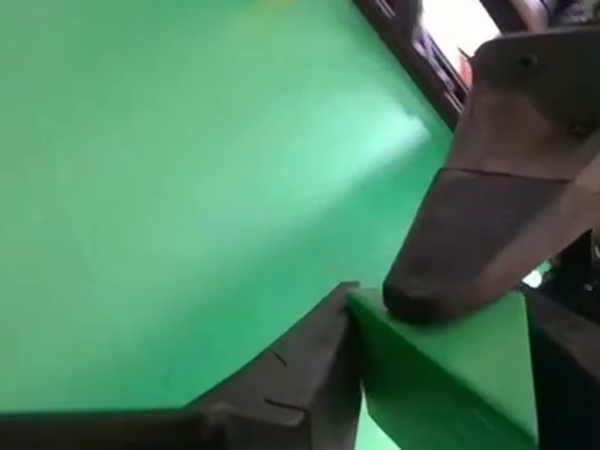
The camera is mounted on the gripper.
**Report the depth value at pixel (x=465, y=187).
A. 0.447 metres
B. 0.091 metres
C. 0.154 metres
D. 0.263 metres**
B

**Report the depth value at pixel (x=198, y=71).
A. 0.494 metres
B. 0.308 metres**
B

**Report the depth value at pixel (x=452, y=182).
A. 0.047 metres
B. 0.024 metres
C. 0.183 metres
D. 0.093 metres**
D

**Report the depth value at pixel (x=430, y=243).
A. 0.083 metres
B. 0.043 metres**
A

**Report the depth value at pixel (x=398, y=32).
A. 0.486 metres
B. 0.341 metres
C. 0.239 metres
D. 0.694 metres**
A

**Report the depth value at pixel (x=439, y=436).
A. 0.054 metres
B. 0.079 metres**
B

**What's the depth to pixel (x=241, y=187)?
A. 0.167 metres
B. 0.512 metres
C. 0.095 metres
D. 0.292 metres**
D

